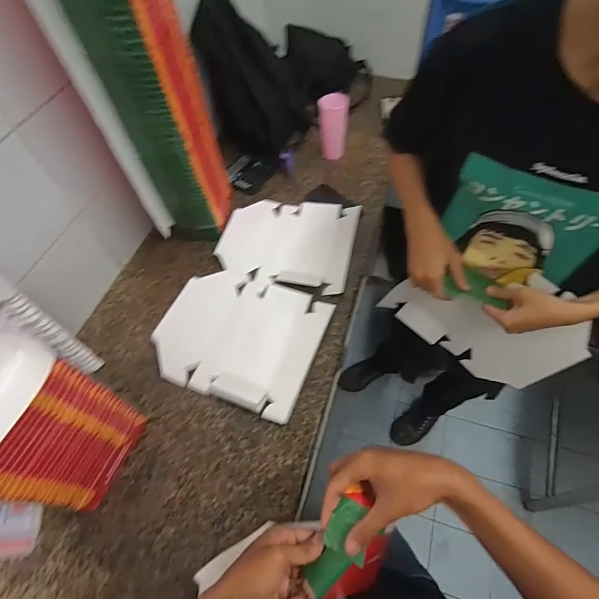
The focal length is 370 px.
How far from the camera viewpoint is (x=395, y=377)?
5.025 ft

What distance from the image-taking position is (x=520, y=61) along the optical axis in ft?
1.781

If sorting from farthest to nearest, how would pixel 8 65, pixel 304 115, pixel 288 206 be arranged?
pixel 304 115 > pixel 288 206 > pixel 8 65

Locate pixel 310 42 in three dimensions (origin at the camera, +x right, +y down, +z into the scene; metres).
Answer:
(0.040, -0.913, 1.325)

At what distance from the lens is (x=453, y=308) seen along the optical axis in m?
0.793

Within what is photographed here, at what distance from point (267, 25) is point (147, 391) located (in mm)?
1253

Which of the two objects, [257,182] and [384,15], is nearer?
[257,182]

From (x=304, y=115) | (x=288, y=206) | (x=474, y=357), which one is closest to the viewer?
(x=474, y=357)

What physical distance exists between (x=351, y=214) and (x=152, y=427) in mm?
691

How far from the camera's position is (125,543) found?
0.635 m

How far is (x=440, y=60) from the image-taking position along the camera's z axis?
559 millimetres

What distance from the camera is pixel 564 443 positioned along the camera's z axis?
1.539 m

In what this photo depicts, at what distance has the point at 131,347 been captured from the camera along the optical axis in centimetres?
84.5

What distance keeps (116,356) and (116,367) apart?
24mm

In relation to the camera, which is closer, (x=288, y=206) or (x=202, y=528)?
(x=202, y=528)

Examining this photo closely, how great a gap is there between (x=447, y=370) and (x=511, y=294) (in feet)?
2.902

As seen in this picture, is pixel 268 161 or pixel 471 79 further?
pixel 268 161

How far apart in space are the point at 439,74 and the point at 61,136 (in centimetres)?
70.4

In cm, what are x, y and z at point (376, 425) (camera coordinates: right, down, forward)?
(31.1, 51.7, 151.5)

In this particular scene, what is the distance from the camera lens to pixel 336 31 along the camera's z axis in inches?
51.85

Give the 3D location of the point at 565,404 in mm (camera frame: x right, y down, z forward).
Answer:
(1098, 438, 1544)

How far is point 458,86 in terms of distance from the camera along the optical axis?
58.1 centimetres

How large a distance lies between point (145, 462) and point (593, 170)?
0.910 metres
